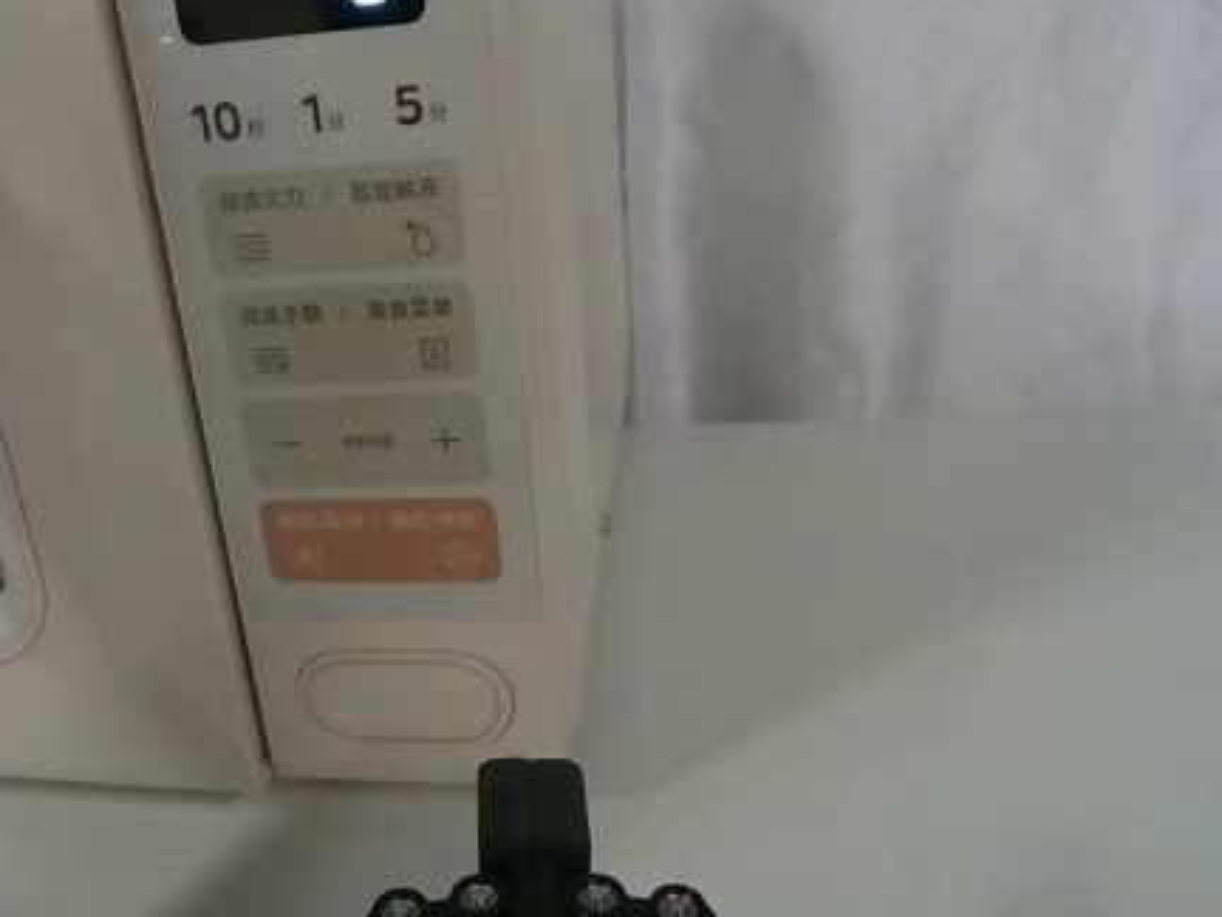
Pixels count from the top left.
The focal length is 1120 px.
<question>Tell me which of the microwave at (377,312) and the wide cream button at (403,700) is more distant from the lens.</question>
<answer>wide cream button</answer>
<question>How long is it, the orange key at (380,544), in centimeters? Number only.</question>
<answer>5.8</answer>
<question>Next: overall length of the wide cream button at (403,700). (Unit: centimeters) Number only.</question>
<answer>5.7</answer>
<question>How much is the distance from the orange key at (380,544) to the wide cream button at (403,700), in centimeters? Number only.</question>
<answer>4.6</answer>
